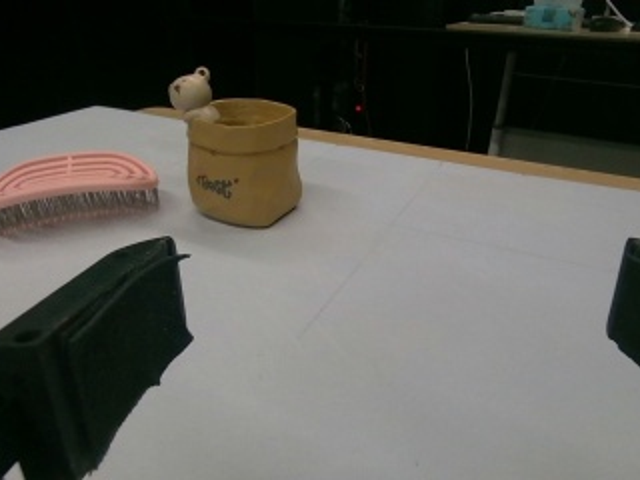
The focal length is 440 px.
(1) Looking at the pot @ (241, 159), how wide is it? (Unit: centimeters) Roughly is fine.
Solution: 8 cm
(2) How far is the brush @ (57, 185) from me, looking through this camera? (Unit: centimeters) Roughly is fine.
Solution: 30 cm
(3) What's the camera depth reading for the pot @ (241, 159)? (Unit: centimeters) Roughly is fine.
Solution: 29 cm
